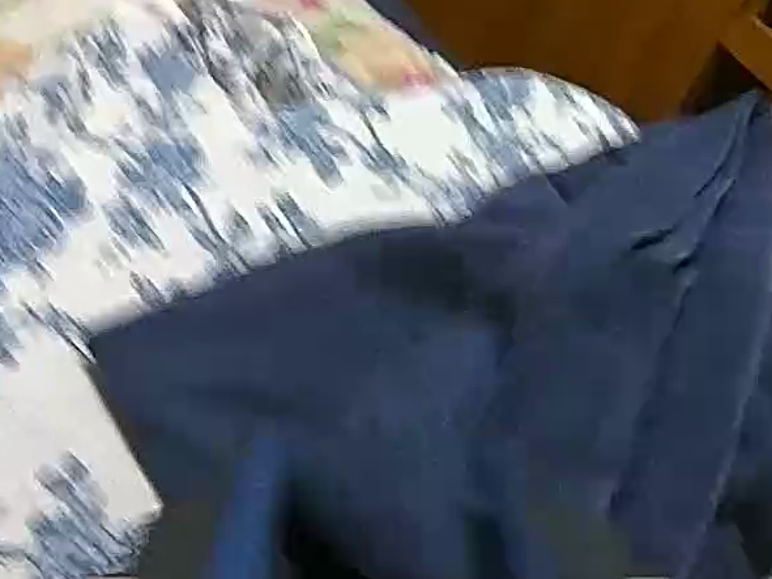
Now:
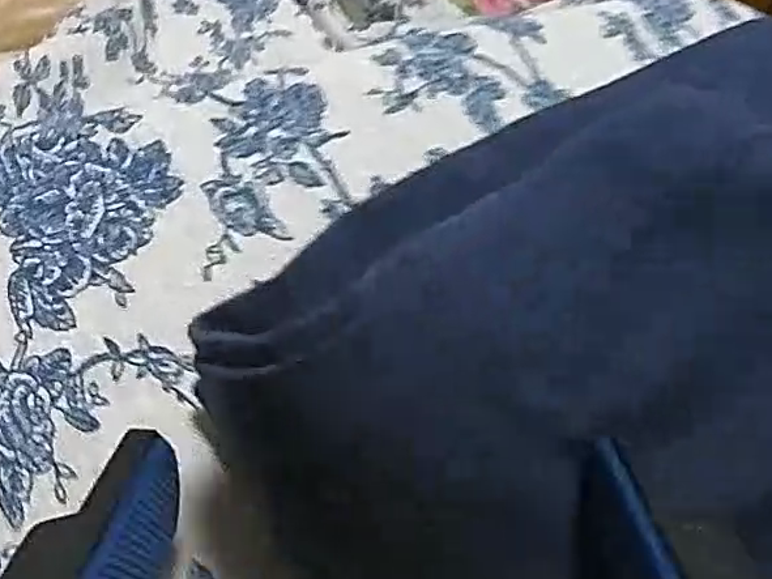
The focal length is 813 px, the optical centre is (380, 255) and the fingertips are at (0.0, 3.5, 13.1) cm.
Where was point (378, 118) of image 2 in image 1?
[244, 171]
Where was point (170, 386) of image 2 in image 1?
[70, 342]
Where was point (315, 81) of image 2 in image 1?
[199, 141]
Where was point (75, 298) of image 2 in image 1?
[7, 277]
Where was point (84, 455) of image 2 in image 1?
[7, 385]
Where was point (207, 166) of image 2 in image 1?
[110, 196]
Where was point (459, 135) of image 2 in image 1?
[306, 187]
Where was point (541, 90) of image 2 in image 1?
[380, 156]
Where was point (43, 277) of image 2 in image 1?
out of view
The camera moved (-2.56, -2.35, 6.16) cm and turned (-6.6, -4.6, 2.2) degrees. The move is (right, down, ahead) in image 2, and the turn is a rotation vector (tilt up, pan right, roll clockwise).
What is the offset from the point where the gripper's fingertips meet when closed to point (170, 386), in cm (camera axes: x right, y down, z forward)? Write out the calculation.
Match in image 1: (70, 342)
Lens distortion: large, but it has little effect on this depth
With the camera's turn undone = (70, 342) rotated by (6.6, 4.6, -2.2) degrees = (146, 257)
Parallax in y = 257 - 386 = -129 px
Pixels from centre = 257 - 255 = 2 px
Depth = (focal length · move down - pixels from centre · move ahead) / parallax = (813 · (-2.35) - 2 · 6.16) / (-129) = (-1910.55 - 12.32) / (-129) = -1922.87 / (-129) = 14.9 cm
Right of the camera ≈ -4.0 cm
Down from the camera ≈ 2.5 cm
Offset = (right, down, depth) - fingertips = (-4.0, 2.5, 14.9) - (0.0, 3.5, 13.1) = (-4.0, -1.0, 1.8) cm
Between the fingers? no
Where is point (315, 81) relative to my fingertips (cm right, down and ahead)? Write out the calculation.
Match in image 1: (199, 141)
Lens distortion: too large to triangulate
Estimated depth ≈ 21.1 cm
Right of the camera = (x - centre x) · depth / focal length = (315 - 380) · 21.1 / 813 = -1.7 cm
Down from the camera = (y - centre y) · depth / focal length = (81 - 255) · 21.1 / 813 = -4.5 cm
Offset = (right, down, depth) - fingertips = (-1.7, -4.5, 21.1) - (0.0, 3.5, 13.1) = (-1.7, -8.0, 8.0) cm
Between the fingers? no
